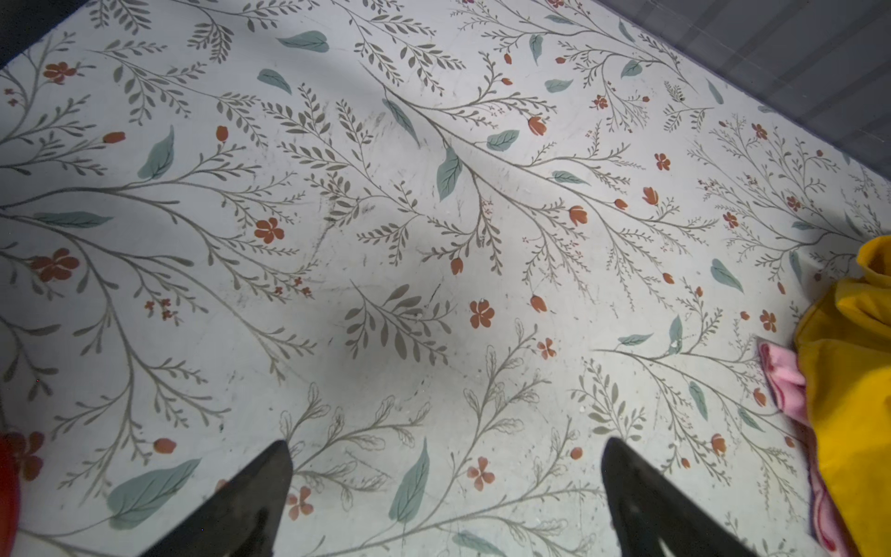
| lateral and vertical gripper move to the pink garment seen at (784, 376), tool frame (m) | right 0.241, down 0.068 |
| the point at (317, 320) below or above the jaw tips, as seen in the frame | above |
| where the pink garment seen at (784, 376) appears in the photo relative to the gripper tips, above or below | above |
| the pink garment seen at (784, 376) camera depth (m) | 0.220 |
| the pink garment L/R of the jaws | right |
